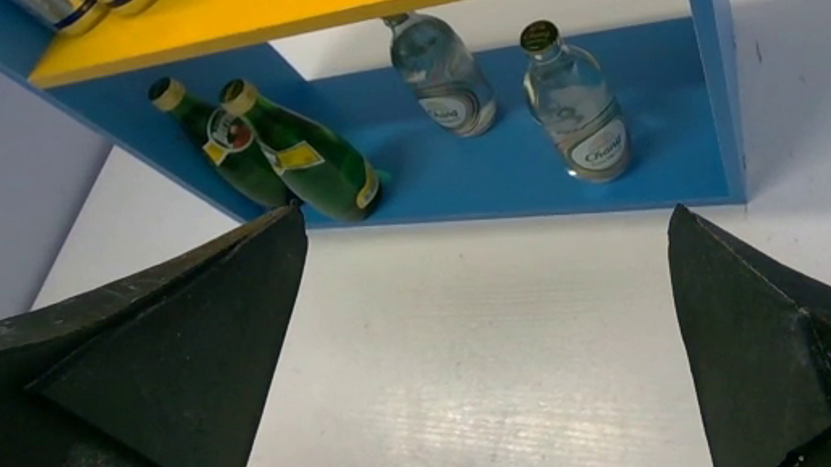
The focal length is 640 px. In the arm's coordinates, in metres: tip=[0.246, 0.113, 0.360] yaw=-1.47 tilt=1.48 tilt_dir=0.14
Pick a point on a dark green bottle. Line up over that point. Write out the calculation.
Dark green bottle: at (319, 165)
Where the gripper would land: (705, 449)
Offset right in the image ≈ -0.277 m
Offset up in the image ≈ 0.226 m
Image right, in the arm's axes = (cos(yaw), sin(yaw)) = (cos(-1.47), sin(-1.47)) = (0.101, -0.995)
Image up, in the arm's axes = (-sin(yaw), cos(yaw)) = (0.995, 0.101)
Move = offset right * image right + offset up * image up = -0.277 * (0.101, -0.995) + 0.226 * (0.995, 0.101) = (0.197, 0.298) m
Target = tip + move = (0.246, 0.113) + (0.197, 0.298) = (0.443, 0.411) m
Distance to move = sqrt(0.197^2 + 0.298^2) = 0.357 m
Lined up before the move (within 0.02 m)? 0.357 >= 0.02, so no
